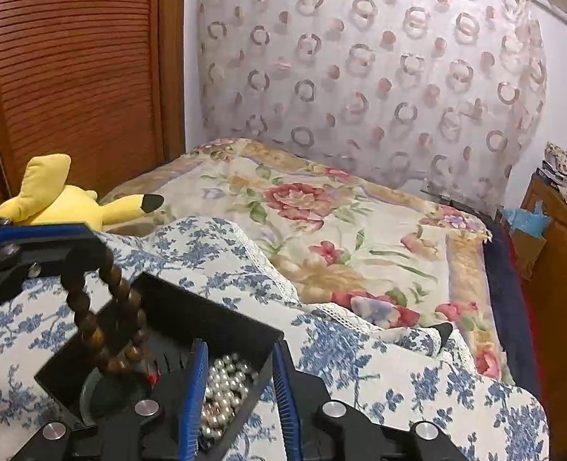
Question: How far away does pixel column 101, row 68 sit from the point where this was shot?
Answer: 81.5 centimeters

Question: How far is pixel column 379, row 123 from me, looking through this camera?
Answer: 181.2 centimeters

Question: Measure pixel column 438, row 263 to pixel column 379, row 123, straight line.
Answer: 121.0 centimeters

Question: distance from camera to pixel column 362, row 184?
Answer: 127.6 centimeters

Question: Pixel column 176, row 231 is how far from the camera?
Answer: 72.3 centimeters

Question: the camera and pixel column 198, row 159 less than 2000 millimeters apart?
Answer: yes

